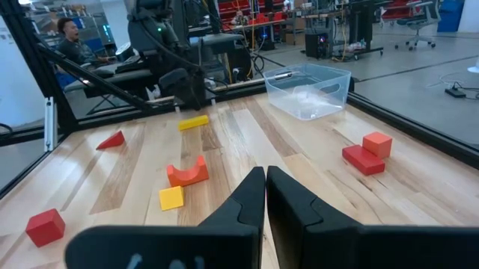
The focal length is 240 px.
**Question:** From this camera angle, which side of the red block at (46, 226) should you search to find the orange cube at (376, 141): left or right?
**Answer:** right

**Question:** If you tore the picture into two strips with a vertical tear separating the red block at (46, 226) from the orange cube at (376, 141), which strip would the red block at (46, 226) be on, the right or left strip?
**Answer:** left

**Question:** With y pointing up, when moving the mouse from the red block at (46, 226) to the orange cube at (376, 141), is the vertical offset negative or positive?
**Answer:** positive

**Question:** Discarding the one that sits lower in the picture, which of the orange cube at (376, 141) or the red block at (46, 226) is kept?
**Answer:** the orange cube

